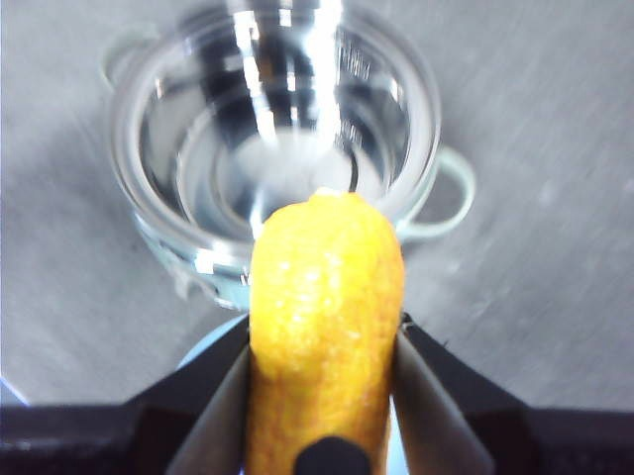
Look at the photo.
If you measured from the camera, would the open steamer @ (x=278, y=148) or the corn @ (x=327, y=298) be closer? -> the corn
If you measured from the camera, would the spot at (x=558, y=113) or the spot at (x=266, y=41) be closer? -> the spot at (x=266, y=41)
If you measured from the camera, would the spot at (x=335, y=71) or the spot at (x=507, y=54) be closer? -> the spot at (x=335, y=71)
If you measured from the camera, would the spot at (x=611, y=232) or the spot at (x=183, y=392) be closer? -> the spot at (x=183, y=392)
Depth to the spot at (x=547, y=23), please. A rough figure will do. -> 53 centimetres
Checking: how far is the corn @ (x=327, y=298) from the spot at (x=183, y=392)? A rough figure will do. -> 3 centimetres
distance from the spot at (x=335, y=71) to the open steamer @ (x=278, y=148)? A rough figure will do. -> 9 centimetres
Let me check the distance from the spot at (x=611, y=232) to the spot at (x=558, y=113). A rough figure will do. -> 14 centimetres
